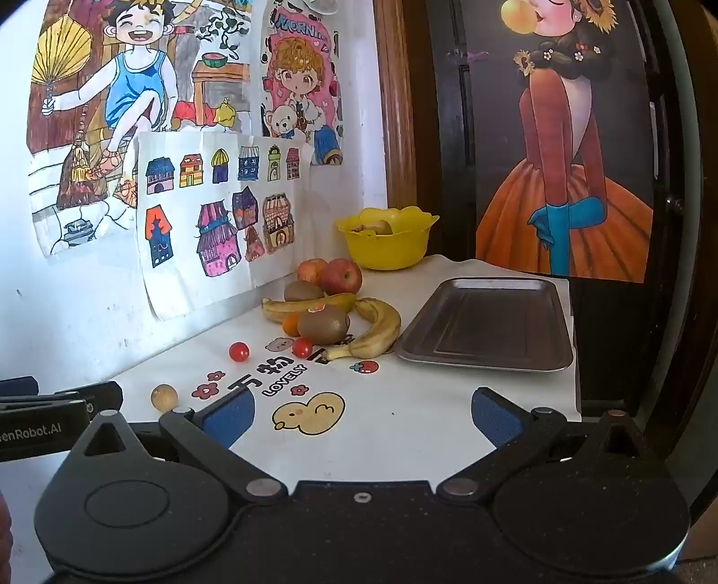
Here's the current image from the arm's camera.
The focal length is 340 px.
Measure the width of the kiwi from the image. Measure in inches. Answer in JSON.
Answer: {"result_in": 1.8}
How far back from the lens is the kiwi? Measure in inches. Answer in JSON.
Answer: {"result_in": 16.1}
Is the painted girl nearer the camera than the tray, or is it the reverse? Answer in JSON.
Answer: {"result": "tray"}
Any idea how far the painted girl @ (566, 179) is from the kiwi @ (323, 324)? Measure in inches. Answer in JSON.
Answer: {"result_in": 34.1}
